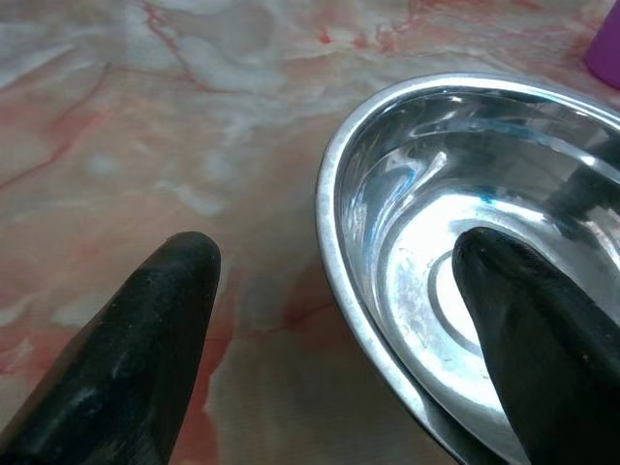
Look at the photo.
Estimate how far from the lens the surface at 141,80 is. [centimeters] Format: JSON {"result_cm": 19.9}
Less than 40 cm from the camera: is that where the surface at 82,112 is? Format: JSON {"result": true}
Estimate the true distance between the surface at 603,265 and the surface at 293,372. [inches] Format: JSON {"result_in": 5.0}
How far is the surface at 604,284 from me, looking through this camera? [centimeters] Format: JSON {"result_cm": 15.2}
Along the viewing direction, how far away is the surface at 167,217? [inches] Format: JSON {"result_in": 6.1}
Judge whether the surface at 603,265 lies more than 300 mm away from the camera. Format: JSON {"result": false}
